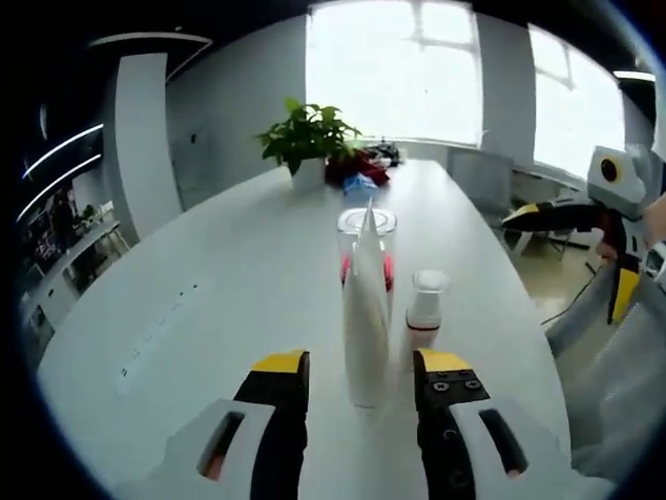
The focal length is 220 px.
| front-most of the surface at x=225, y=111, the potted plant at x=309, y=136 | The potted plant at x=309, y=136 |
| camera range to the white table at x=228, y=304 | 0.322m |
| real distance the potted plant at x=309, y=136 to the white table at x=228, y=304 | 0.628m |
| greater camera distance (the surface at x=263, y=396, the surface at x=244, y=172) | The surface at x=244, y=172 |
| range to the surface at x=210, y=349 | 0.245m |
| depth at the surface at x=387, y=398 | 0.180m |
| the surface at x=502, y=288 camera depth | 0.285m |
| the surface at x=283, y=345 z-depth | 0.251m |
